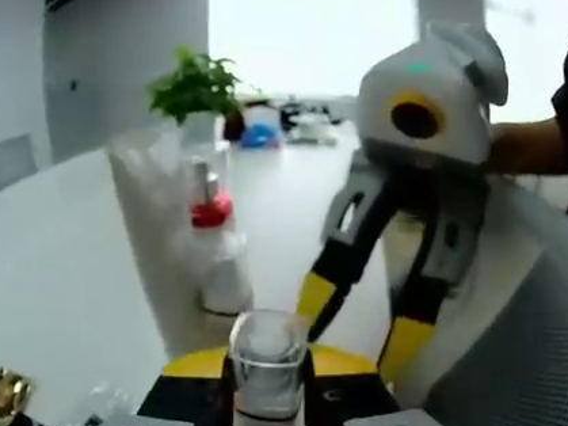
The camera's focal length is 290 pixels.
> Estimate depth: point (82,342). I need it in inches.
8.1
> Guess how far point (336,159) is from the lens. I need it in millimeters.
843
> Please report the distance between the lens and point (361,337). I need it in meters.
0.241
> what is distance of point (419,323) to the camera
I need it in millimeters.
122
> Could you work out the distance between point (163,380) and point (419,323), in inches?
4.5
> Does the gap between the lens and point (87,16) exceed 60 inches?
Yes.
